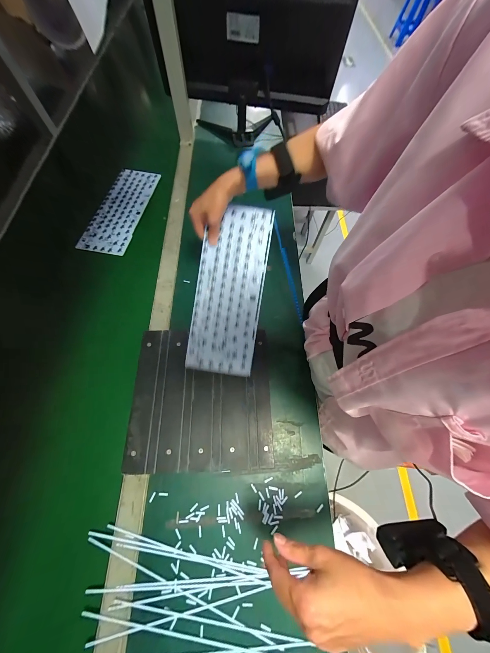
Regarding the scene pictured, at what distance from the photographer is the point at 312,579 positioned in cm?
20.7

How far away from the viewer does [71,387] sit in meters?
0.62

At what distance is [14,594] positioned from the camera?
400 mm

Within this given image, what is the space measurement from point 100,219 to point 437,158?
0.70 meters

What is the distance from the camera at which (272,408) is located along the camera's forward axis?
0.42 metres

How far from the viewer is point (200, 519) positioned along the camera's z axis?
351 millimetres

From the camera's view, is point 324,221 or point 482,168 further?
point 324,221

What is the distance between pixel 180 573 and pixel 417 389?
41.6 cm

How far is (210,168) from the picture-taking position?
26.90 inches

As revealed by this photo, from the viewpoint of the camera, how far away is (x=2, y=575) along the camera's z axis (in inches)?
16.29

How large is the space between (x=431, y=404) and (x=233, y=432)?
301 millimetres

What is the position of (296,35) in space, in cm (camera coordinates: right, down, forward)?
(13.6, -76.7, 58.1)

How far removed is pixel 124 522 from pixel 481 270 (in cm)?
52.5

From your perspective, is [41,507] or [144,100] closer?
[41,507]

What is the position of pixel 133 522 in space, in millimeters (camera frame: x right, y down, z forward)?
(-174, 305, 346)

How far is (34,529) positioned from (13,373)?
0.35m

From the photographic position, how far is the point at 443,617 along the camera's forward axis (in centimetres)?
18.3

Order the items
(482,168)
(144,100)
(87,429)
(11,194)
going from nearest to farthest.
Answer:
(482,168)
(87,429)
(11,194)
(144,100)

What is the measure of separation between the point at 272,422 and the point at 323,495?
0.14 metres

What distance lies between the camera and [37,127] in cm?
72.6

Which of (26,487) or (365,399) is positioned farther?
(26,487)

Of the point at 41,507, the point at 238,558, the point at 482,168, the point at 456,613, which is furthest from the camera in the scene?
the point at 41,507

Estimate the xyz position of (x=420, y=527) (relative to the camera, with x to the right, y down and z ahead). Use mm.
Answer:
(200, 229, 255)
